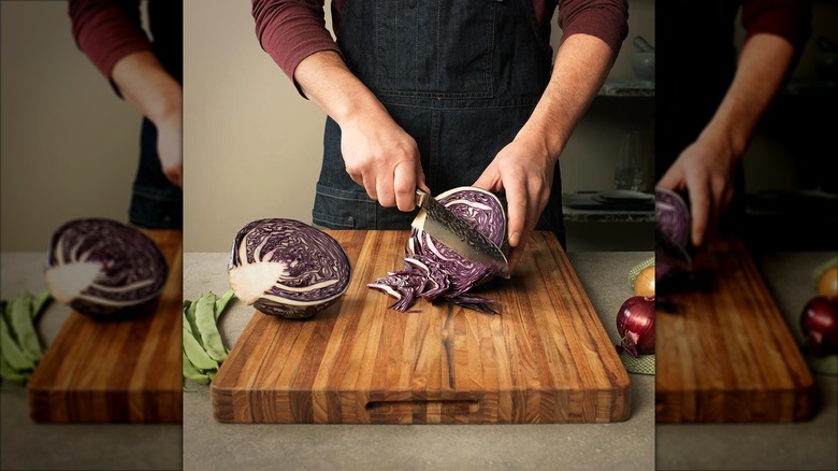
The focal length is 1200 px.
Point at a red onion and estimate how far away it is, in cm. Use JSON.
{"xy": [637, 325], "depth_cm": 144.7}
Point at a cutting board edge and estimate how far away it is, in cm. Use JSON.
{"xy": [438, 397], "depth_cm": 131.1}
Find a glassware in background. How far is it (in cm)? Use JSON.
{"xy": [630, 163], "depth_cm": 287.1}
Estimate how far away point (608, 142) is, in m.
3.15
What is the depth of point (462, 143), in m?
1.92
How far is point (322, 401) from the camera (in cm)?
131.1
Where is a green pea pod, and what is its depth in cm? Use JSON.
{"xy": [210, 328], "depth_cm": 153.2}
